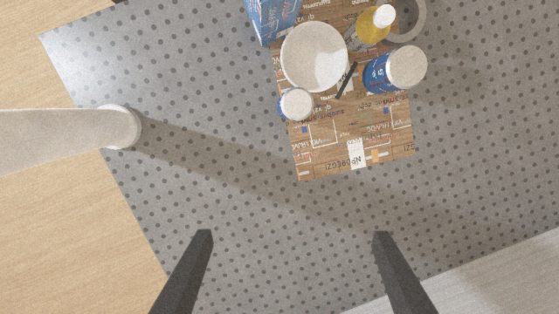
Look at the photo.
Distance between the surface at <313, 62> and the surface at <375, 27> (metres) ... 0.136
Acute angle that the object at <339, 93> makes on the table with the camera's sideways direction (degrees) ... 63
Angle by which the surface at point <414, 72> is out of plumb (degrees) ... 90
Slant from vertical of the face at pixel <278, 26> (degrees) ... 0
